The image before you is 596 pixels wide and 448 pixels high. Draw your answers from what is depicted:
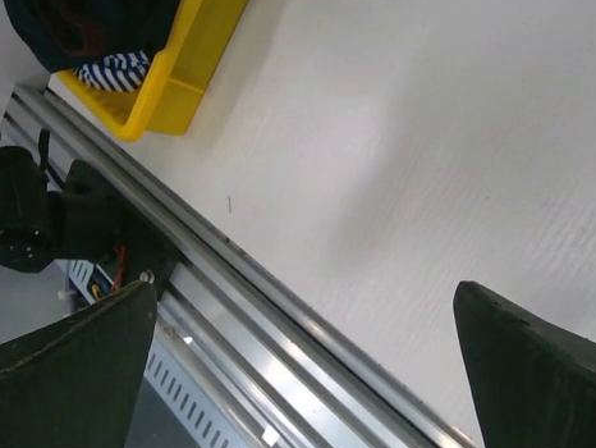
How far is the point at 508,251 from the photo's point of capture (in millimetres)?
281

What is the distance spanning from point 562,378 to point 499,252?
211 mm

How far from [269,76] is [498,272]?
23.4 centimetres

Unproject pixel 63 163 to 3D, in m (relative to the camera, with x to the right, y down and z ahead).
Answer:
(-0.271, -0.070, 0.587)

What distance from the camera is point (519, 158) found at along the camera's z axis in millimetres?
281

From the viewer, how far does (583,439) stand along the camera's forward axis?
7.9cm

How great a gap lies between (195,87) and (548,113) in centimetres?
28.1

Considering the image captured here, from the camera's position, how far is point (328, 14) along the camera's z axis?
0.372 m

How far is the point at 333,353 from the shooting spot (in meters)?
0.349

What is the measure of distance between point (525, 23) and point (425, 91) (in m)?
0.069

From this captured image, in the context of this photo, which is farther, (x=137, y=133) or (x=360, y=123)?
(x=137, y=133)

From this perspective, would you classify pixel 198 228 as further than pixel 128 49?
Yes

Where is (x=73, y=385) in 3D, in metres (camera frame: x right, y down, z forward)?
(-0.044, 0.032, 0.099)

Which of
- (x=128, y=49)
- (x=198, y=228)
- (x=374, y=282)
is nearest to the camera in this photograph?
(x=374, y=282)

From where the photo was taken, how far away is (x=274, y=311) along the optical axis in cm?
38.5

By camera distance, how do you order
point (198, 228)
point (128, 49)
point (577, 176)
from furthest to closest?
point (198, 228) → point (128, 49) → point (577, 176)

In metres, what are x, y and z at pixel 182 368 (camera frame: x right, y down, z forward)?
(-0.099, 0.124, 0.435)

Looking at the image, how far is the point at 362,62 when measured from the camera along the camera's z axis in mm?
351

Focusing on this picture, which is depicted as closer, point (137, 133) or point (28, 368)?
point (28, 368)

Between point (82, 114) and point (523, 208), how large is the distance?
1.611 feet

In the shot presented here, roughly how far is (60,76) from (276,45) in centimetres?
22.0

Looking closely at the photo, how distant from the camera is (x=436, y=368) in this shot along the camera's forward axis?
0.301 m

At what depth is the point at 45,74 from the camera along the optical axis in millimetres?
684
